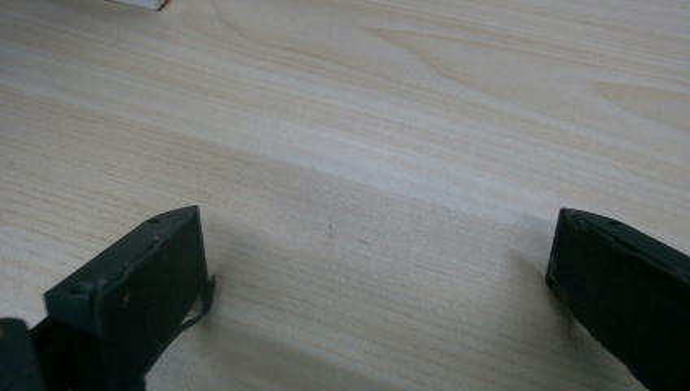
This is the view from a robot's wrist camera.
- the point at column 316, row 28 depth: 14.4 centimetres.
- the point at column 454, row 259 depth: 10.2 centimetres.
- the point at column 687, row 139 depth: 12.1 centimetres.
- the point at column 75, row 193 depth: 11.0 centimetres.
